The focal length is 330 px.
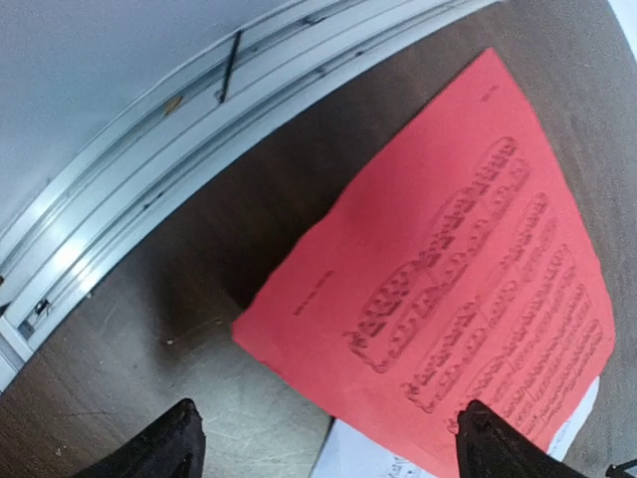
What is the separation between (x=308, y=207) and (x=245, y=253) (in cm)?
3.1

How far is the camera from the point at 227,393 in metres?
0.132

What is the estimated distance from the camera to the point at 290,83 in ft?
0.425

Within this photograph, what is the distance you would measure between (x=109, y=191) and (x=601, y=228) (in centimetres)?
33.8

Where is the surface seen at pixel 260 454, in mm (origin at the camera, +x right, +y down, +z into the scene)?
(-32, 99, 139)

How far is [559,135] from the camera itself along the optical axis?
19.1 centimetres

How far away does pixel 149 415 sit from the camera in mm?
121

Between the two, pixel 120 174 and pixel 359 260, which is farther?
pixel 359 260

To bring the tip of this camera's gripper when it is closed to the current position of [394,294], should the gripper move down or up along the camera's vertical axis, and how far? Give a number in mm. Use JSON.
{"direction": "up", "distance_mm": 32}

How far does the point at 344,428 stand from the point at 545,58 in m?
0.278

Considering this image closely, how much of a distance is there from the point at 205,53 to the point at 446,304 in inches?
6.46

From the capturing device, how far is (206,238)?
0.407 feet

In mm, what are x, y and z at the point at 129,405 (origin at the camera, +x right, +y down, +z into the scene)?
(-86, 68, 118)

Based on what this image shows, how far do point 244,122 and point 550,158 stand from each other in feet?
0.643

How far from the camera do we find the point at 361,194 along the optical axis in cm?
14.2

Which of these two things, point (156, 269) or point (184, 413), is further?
point (156, 269)

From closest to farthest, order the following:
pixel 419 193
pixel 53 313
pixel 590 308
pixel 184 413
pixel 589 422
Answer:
pixel 184 413 < pixel 53 313 < pixel 419 193 < pixel 590 308 < pixel 589 422

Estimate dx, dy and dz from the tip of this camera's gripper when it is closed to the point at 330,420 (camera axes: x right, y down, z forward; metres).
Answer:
(0.001, 0.031, 0.057)

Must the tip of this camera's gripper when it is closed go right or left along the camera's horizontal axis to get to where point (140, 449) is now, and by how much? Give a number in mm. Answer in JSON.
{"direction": "left", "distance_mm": 45}

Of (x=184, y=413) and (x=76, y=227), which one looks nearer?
(x=184, y=413)

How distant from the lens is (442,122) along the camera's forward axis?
0.155 m

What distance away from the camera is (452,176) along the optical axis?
0.159 metres

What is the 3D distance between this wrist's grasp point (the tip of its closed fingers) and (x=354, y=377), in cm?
5.7

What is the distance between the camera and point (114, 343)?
115 millimetres

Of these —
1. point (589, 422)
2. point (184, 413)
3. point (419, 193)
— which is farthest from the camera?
point (589, 422)

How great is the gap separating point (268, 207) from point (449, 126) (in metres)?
0.101

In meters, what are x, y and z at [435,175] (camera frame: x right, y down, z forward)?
(0.053, -0.036, 0.155)
